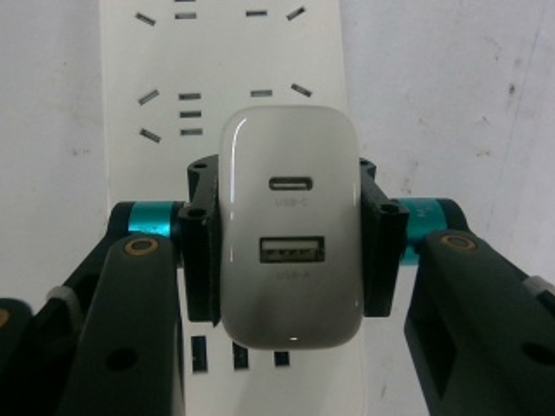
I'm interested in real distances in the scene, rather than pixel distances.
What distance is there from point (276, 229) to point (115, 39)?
0.093m

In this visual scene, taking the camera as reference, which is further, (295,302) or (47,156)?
(47,156)

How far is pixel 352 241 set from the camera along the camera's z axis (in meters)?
0.092

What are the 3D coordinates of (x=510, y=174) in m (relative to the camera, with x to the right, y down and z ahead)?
(0.102, -0.015, 0.174)

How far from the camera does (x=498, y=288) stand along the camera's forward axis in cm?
6.7

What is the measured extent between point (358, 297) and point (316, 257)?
0.014 metres

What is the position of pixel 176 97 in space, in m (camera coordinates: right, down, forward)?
(-0.035, -0.038, 0.129)

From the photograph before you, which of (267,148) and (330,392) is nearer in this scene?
(267,148)

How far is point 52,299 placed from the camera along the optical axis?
0.068 m

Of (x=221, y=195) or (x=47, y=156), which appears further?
(x=47, y=156)

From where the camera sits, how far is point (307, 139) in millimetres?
94

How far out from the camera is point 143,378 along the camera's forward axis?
47mm

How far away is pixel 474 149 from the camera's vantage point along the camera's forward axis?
0.565 ft

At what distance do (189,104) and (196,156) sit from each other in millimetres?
18

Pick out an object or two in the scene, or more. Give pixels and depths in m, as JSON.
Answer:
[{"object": "USB charger", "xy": [288, 222], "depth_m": 0.091}]

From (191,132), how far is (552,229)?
0.528 ft

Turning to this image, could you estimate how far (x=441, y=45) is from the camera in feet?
0.568

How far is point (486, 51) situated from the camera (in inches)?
6.91
